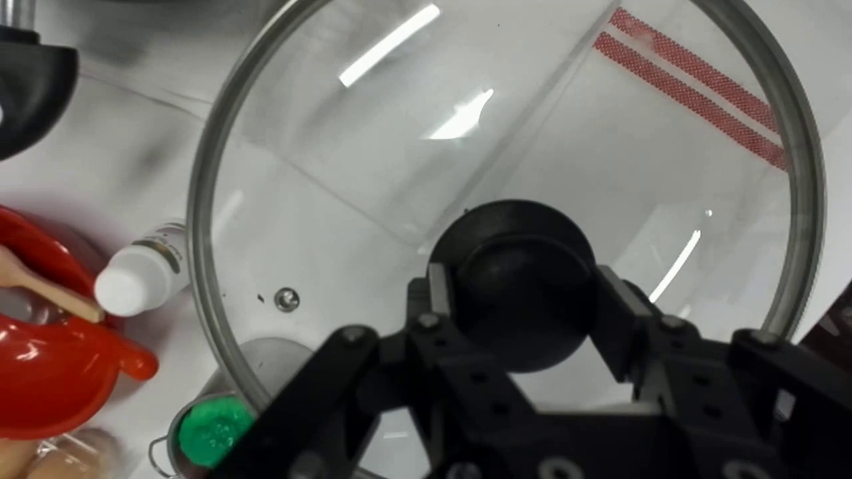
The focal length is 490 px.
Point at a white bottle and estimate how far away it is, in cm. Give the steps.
Pixel: (136, 279)
Edge pixels: (129, 243), (164, 303)
Span in the image = sqrt((164 - 129)^2 + (303 - 243)^2) = 69 px
Real span: about 3.9 cm
Distance = focal length * real span / span in the image = 490 * 3.9 / 69 = 27.7 cm
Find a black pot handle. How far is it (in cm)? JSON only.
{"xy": [33, 94], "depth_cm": 19.3}
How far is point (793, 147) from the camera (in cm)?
18.8
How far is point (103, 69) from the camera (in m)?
0.290
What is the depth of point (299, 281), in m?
0.332
